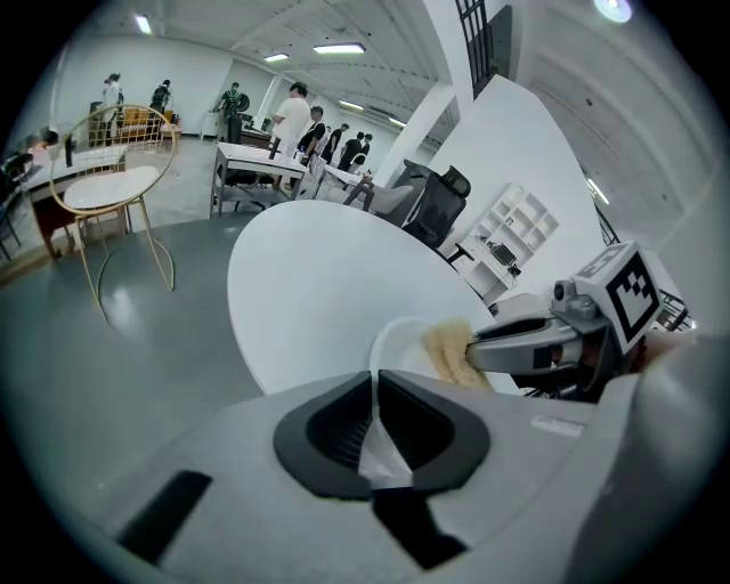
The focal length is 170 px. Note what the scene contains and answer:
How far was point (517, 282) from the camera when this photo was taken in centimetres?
231.0

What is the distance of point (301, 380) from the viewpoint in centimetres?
10.1

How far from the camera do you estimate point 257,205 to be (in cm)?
169.5

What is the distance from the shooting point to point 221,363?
20.78 inches

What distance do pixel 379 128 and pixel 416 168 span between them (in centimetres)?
470.0

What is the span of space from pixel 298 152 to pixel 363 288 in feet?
5.259

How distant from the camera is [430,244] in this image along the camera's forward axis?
155.2cm

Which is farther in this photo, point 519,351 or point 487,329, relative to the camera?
point 487,329

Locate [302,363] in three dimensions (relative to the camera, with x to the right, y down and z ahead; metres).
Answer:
(-0.048, 0.054, 0.110)

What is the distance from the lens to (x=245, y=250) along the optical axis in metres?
0.146

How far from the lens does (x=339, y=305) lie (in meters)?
0.170

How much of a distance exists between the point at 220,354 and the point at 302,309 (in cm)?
73.5

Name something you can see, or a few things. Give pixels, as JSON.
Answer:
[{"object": "plate", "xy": [400, 341]}]

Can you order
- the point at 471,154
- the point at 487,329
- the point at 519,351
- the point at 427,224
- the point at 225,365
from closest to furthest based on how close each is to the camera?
the point at 519,351, the point at 487,329, the point at 225,365, the point at 427,224, the point at 471,154

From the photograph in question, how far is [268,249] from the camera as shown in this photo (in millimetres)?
165

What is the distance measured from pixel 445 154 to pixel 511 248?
1.993m

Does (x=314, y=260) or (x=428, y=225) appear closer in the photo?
(x=314, y=260)

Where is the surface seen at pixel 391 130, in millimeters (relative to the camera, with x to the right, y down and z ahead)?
(650, -4899, 4259)
